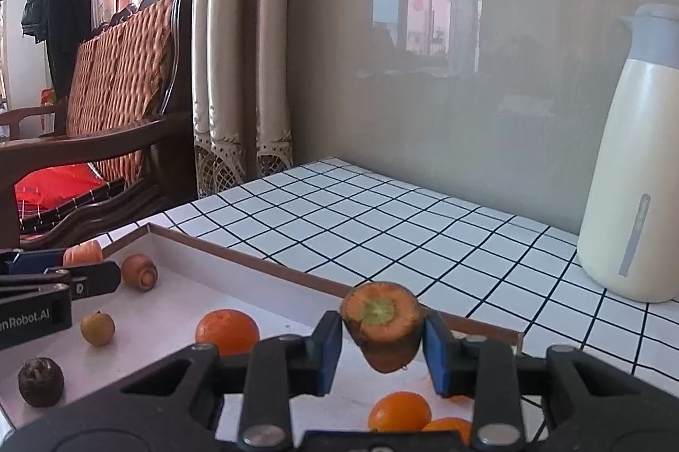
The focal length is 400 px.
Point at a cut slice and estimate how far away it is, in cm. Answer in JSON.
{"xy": [382, 313], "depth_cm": 14.0}
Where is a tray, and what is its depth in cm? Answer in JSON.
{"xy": [203, 277], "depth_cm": 31.3}
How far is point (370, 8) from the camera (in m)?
0.541
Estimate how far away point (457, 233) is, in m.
0.434
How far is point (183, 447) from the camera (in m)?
0.049
